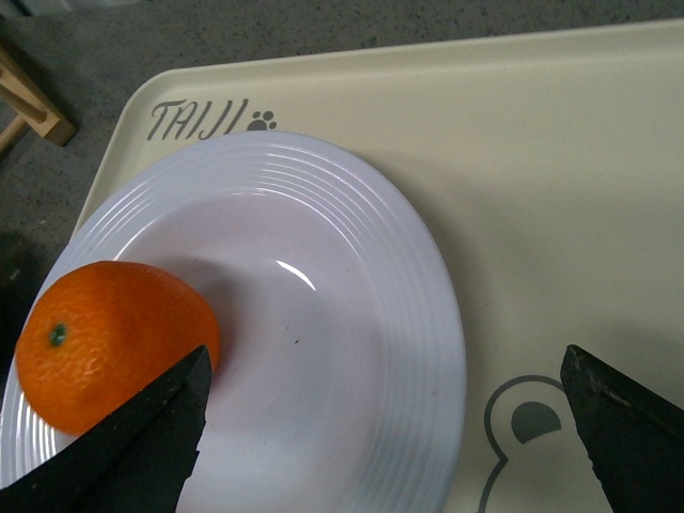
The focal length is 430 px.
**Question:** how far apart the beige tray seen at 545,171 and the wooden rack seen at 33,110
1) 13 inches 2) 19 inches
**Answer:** 1) 13 inches

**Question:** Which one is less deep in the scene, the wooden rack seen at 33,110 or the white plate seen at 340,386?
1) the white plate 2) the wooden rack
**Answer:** 1) the white plate

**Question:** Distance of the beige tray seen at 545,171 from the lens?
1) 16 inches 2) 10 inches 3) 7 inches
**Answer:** 3) 7 inches

